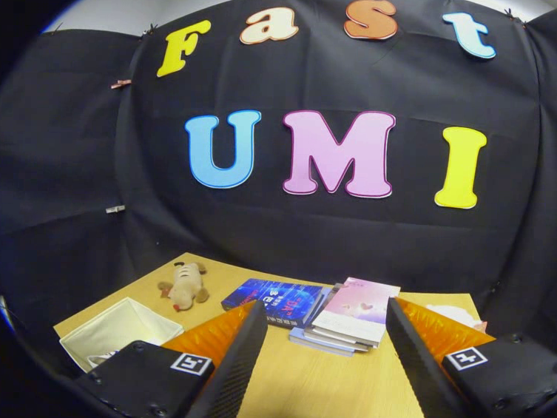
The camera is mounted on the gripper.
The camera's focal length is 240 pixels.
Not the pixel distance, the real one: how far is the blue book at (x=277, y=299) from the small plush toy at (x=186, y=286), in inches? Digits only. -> 12.3
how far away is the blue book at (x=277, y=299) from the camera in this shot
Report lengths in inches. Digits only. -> 24.5
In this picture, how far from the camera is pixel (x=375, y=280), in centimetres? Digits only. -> 80.4
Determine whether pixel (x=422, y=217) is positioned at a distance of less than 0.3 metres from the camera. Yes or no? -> No
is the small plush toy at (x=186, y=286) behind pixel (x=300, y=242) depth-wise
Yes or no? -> No
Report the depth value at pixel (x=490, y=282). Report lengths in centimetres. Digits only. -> 63.6
